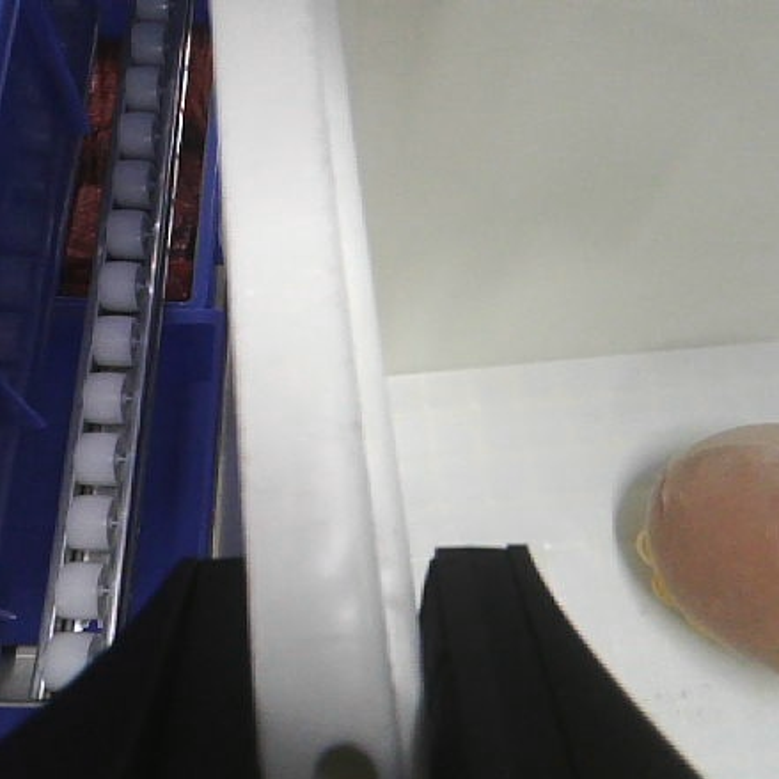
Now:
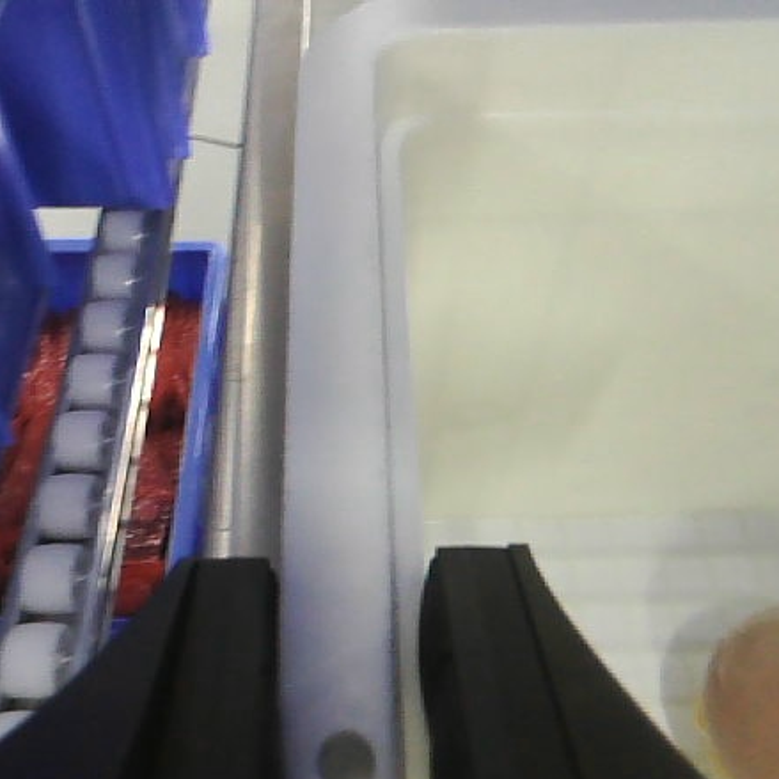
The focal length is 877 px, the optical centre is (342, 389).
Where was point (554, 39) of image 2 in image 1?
out of view
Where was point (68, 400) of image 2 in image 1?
[124, 105]
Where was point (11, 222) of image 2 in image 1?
out of view
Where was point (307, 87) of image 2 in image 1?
out of view
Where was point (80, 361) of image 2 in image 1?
[131, 73]
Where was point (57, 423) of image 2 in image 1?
[118, 123]
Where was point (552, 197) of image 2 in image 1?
out of view
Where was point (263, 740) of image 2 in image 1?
on the gripper
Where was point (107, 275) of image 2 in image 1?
out of view
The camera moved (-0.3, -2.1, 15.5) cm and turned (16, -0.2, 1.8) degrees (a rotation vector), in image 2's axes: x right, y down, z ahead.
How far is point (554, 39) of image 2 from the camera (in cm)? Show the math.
Match in image 1: out of view, so can't triangulate
Depth by eye ~ 18.0 cm
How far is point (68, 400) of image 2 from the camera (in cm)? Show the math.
Match in image 1: (124, 105)
Lens distortion: small
Corrected for the turn = (124, 105) rotated by (-16, 0.2, -1.8) degrees = (133, 366)
Disparity in x = 133 - 68 = 65 px
Pixels from centre = 133 - 342 = -209 px
Depth = (focal length * move right - pixels from centre * move ahead) / disparity = (877 * (-0.3) - (-209) * 15.5) / 65 = (-263.1 - (-3239.5)) / 65 = 2976.4 / 65 = 45.8 cm
